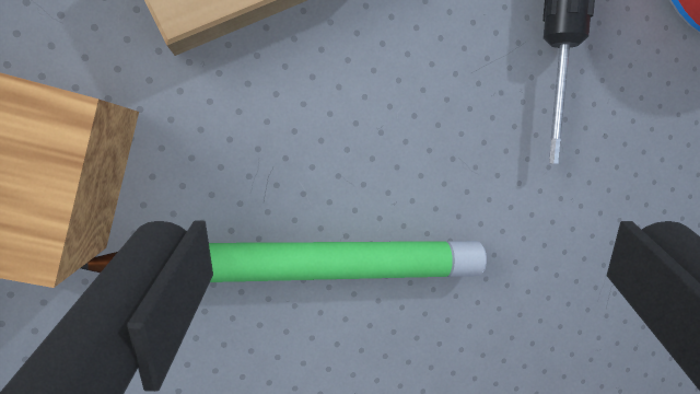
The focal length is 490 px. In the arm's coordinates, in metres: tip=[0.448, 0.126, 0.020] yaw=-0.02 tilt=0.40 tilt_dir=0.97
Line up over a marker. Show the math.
Marker: at (336, 261)
Where the gripper would land: (326, 196)
Offset right in the picture ~ 0.000 m
Offset up in the picture ~ -0.022 m
Picture right, in the arm's axes = (cos(yaw), sin(yaw)) = (cos(-0.02), sin(-0.02)) = (1.000, -0.020)
Picture up, in the arm's axes = (-sin(yaw), cos(yaw)) = (0.020, 1.000)
Move = offset right * picture right + offset up * picture up = 0.000 * (1.000, -0.020) + (-0.022) * (0.020, 1.000) = (0.000, -0.022) m
Goal = tip + move = (0.448, 0.126) + (0.000, -0.022) = (0.448, 0.104) m
Length of the move = sqrt(0.000**2 + (-0.022)**2) = 0.022 m
Lined up already (within 0.02 m)? 0.022 >= 0.02, so no
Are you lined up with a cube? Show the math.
Cube: at (57, 178)
Where the gripper would land: (326, 196)
Offset right in the picture ~ -0.075 m
Offset up in the picture ~ 0.010 m
Picture right, in the arm's axes = (cos(yaw), sin(yaw)) = (cos(-0.02), sin(-0.02)) = (1.000, -0.020)
Picture up, in the arm's axes = (-sin(yaw), cos(yaw)) = (0.020, 1.000)
Move = offset right * picture right + offset up * picture up = -0.075 * (1.000, -0.020) + 0.010 * (0.020, 1.000) = (-0.075, 0.011) m
Goal = tip + move = (0.448, 0.126) + (-0.075, 0.011) = (0.373, 0.137) m
Length of the move = sqrt((-0.075)**2 + 0.011**2) = 0.076 m
Lined up (within 0.02 m)? 0.076 >= 0.02, so no
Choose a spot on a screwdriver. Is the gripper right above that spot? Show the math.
Screwdriver: at (561, 36)
Where the gripper would land: (326, 196)
Offset right in the picture ~ 0.087 m
Offset up in the picture ~ 0.060 m
Picture right, in the arm's axes = (cos(yaw), sin(yaw)) = (cos(-0.02), sin(-0.02)) = (1.000, -0.020)
Picture up, in the arm's axes = (-sin(yaw), cos(yaw)) = (0.020, 1.000)
Move = offset right * picture right + offset up * picture up = 0.087 * (1.000, -0.020) + 0.060 * (0.020, 1.000) = (0.088, 0.058) m
Goal = tip + move = (0.448, 0.126) + (0.088, 0.058) = (0.536, 0.184) m
Length of the move = sqrt(0.088**2 + 0.058**2) = 0.105 m
Lined up (within 0.02 m)? 0.105 >= 0.02, so no
